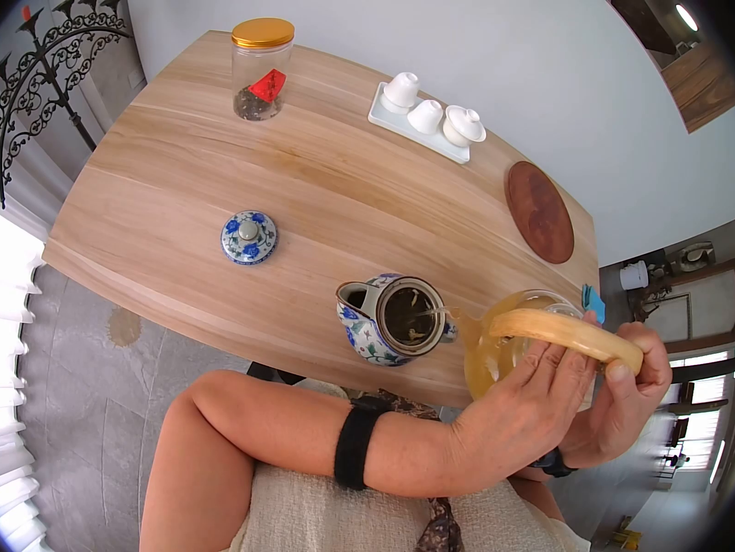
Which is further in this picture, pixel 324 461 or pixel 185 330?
pixel 185 330

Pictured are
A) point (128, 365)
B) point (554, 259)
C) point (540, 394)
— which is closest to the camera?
point (540, 394)

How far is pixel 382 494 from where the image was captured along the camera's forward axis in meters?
0.165

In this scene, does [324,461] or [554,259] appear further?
[554,259]

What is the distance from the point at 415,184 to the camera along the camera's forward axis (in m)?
0.443

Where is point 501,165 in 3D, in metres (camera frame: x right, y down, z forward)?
(0.303, -0.244, 0.545)

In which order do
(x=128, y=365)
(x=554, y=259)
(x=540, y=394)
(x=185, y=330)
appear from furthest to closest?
1. (x=128, y=365)
2. (x=554, y=259)
3. (x=185, y=330)
4. (x=540, y=394)

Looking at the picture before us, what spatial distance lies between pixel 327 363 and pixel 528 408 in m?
0.249

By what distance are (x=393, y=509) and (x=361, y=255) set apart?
30.5 centimetres

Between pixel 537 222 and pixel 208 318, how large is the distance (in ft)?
2.045

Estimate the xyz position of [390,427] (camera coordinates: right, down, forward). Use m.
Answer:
(0.017, 0.101, 0.169)

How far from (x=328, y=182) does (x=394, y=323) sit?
0.726 feet

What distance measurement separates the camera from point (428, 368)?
38.2 centimetres

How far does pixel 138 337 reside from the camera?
0.778 m

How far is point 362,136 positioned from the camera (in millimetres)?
433

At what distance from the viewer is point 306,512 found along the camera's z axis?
0.136 metres

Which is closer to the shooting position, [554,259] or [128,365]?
[554,259]

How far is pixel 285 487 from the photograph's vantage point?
159 mm

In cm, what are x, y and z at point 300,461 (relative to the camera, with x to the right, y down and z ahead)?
(-4.5, 13.0, 16.3)

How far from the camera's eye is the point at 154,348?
2.643 feet

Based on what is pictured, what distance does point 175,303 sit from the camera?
287mm

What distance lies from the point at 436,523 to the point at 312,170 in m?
0.432

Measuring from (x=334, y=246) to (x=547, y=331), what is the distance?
11.24 inches
